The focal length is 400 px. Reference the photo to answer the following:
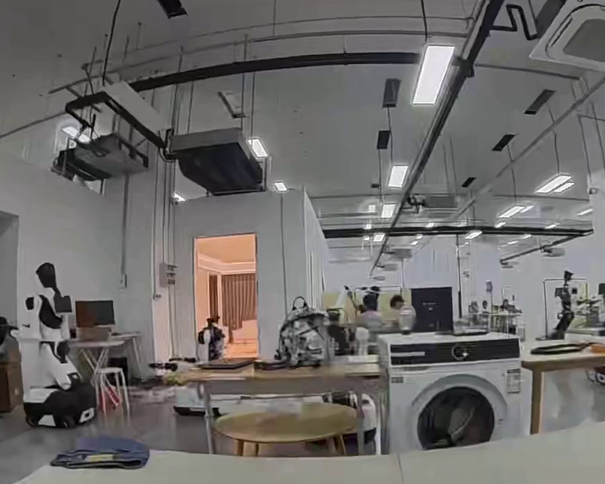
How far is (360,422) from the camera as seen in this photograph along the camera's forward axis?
1767mm

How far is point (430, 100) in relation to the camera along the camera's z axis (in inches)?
176.57

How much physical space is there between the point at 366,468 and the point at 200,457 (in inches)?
19.53

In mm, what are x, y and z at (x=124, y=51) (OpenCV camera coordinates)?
(-2914, -3201, 5769)

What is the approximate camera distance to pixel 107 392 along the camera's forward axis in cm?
397.3

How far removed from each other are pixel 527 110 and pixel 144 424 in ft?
29.842

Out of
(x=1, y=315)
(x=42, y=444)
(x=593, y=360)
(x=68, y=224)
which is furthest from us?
(x=68, y=224)

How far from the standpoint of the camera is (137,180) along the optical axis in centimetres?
649.0

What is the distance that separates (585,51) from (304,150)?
7.509 m

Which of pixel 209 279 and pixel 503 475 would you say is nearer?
pixel 503 475

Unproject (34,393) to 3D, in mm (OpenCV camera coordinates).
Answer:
(-2601, 1286, 3076)

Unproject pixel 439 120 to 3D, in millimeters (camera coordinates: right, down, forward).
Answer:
(1947, -1846, 5507)

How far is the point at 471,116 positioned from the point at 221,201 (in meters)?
5.701

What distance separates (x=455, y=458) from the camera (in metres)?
0.920

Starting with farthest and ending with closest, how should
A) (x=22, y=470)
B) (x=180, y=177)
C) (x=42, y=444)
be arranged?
(x=180, y=177) > (x=42, y=444) > (x=22, y=470)

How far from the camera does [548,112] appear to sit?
756.1cm

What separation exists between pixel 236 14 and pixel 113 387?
5274 millimetres

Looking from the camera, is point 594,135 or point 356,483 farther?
point 594,135

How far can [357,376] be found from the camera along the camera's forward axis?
163.4cm

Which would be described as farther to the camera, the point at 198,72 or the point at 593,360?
the point at 198,72

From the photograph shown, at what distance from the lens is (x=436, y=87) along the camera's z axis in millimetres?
4188

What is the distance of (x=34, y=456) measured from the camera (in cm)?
231.6

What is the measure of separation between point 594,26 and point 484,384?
3181mm
